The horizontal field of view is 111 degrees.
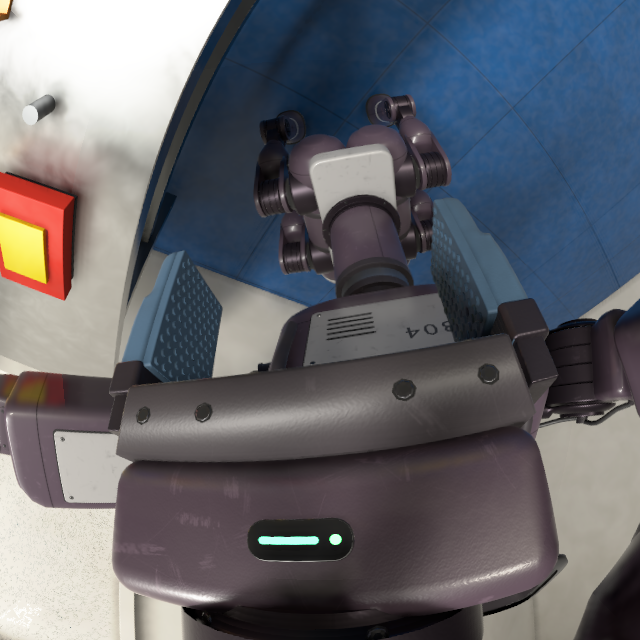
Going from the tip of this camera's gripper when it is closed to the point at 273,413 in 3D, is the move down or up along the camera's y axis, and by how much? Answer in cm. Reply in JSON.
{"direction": "down", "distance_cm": 4.4}

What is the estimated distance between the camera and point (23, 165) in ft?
0.89

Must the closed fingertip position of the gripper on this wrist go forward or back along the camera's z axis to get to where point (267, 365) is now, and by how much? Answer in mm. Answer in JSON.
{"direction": "forward", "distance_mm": 269}

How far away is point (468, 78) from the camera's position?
0.93 m

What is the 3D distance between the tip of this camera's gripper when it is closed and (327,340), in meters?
0.25

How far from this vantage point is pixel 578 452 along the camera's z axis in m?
1.88

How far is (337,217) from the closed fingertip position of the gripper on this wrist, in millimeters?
656

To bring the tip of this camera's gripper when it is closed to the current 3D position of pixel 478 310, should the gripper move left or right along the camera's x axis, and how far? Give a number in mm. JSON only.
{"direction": "right", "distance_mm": 46}

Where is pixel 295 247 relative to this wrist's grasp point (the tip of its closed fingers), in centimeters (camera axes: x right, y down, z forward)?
(-6.9, -18.8, 82.5)

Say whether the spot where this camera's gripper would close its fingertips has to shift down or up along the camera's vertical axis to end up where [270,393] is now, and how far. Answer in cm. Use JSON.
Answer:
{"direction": "down", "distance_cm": 4.0}

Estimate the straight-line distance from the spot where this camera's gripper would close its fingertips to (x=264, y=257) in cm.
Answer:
157.0

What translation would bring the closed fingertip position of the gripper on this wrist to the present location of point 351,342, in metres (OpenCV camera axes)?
(0.037, 0.049, 0.231)

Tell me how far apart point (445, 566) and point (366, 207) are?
0.74 meters

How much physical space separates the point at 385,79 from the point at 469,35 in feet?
1.23

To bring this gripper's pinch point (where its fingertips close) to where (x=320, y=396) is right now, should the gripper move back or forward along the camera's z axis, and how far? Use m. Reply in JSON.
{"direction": "back", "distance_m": 0.064}

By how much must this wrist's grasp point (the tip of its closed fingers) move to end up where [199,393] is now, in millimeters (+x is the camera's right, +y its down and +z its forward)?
(-25, 41, -58)

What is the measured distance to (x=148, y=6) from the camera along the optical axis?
0.572 ft

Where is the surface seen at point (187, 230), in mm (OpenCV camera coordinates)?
(-639, -432, 1470)

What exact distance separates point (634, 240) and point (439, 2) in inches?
79.98

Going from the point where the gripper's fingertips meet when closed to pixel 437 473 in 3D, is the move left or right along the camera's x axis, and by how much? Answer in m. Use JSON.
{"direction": "right", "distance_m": 0.023}
